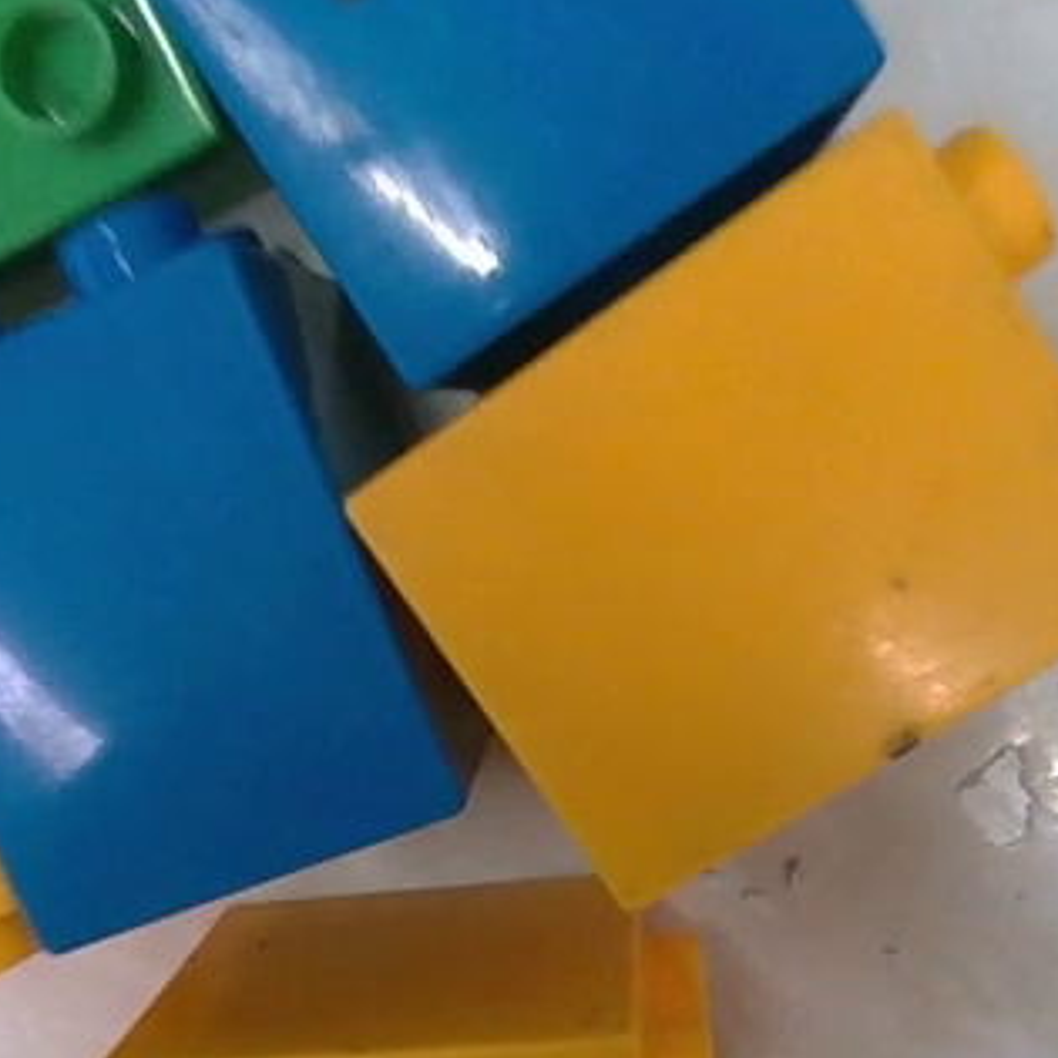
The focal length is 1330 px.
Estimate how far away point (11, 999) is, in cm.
12.8
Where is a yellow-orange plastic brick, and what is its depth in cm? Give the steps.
Position in the image: (767, 512)
Edges: (497, 725), (1047, 338)
Span in pixels = sqrt((1047 - 497)^2 + (725 - 338)^2) = 673 px
Real span ≈ 3.8 cm
Distance = focal length * real span / span in pixels = 1330 * 3.8 / 673 = 7.5 cm
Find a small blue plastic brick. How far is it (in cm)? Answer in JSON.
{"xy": [146, 599], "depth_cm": 8.2}
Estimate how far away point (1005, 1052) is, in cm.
11.5
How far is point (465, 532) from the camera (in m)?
0.079
